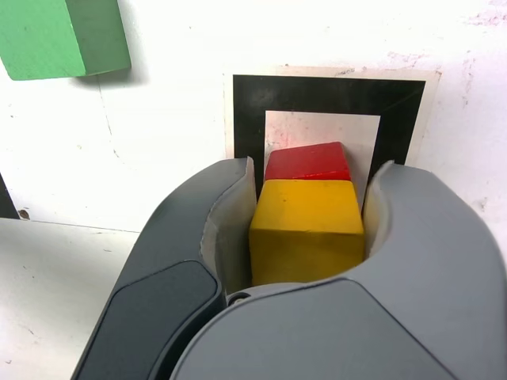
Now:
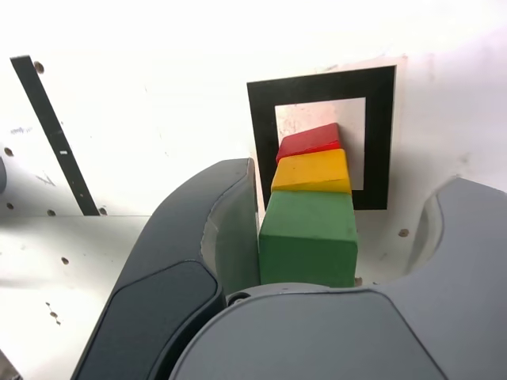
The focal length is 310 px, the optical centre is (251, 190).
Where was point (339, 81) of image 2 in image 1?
[352, 91]
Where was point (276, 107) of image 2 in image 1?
[267, 112]
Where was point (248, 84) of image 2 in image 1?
[235, 76]
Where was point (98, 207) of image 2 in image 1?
[18, 209]
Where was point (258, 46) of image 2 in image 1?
[255, 28]
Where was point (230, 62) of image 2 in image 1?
[214, 44]
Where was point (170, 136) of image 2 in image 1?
[123, 130]
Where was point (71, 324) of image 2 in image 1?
out of view
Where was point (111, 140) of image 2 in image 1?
[41, 125]
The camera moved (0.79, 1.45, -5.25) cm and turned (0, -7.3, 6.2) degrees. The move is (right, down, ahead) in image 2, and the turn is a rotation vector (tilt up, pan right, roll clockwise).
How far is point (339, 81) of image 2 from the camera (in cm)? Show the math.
Match in image 1: (352, 91)
Lens distortion: small
With the camera's turn undone = (352, 91) rotated by (0, 7.3, -6.2) degrees = (386, 73)
Parallax in x = 386 - 339 = 47 px
Pixels from centre = 386 - 251 = 135 px
Depth = (focal length * move right - pixels from centre * move ahead) / parallax = (310 * 0.79 - 135 * (-5.25)) / 47 = (244.9 - (-708.75)) / 47 = 953.65 / 47 = 20.3 cm
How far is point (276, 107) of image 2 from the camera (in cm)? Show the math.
Match in image 1: (267, 112)
Lens distortion: small
With the camera's turn undone = (267, 112) rotated by (0, 7.3, -6.2) degrees = (298, 108)
Parallax in x = 298 - 276 = 22 px
Pixels from centre = 298 - 251 = 47 px
Depth = (focal length * move right - pixels from centre * move ahead) / parallax = (310 * 0.79 - 47 * (-5.25)) / 22 = (244.9 - (-246.75)) / 22 = 491.65 / 22 = 22.3 cm
